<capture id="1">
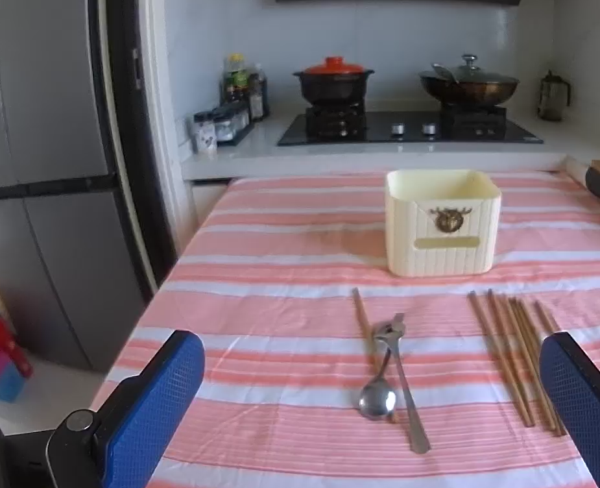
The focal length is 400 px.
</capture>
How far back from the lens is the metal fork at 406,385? 39.8 centimeters
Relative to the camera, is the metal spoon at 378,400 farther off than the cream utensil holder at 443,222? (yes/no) no
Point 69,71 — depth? 88.3 centimeters
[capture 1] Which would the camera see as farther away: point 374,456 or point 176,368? point 374,456
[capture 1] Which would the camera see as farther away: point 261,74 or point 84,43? point 261,74
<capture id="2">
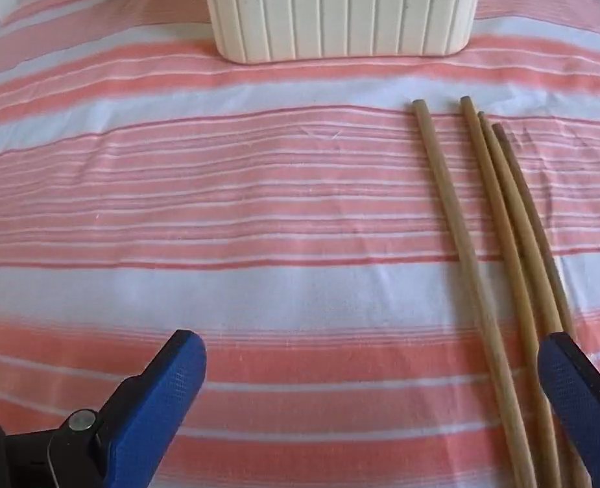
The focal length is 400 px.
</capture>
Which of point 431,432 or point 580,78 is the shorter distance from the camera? point 431,432
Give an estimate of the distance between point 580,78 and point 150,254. 26.9 centimeters
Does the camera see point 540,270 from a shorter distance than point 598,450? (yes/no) no
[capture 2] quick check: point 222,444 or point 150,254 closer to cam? point 222,444
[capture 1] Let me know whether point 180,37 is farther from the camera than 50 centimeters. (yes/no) yes
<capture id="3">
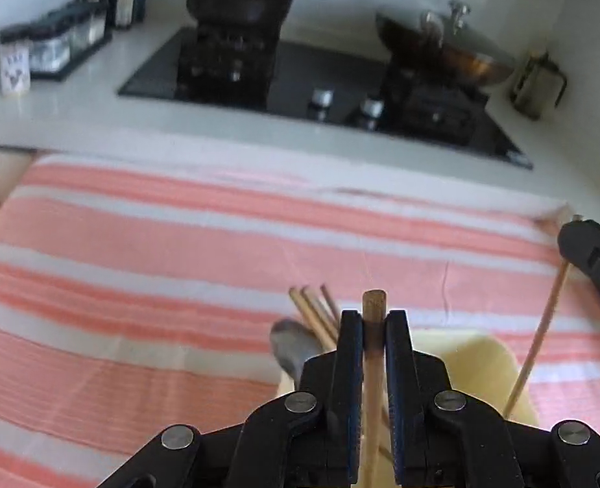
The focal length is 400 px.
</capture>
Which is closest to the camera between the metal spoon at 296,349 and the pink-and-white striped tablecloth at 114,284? the metal spoon
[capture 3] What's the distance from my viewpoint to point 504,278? 50.7 centimeters
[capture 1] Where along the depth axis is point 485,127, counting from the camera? 108.8 centimeters
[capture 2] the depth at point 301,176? 17.3 centimeters
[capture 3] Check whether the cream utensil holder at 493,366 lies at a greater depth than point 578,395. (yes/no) no
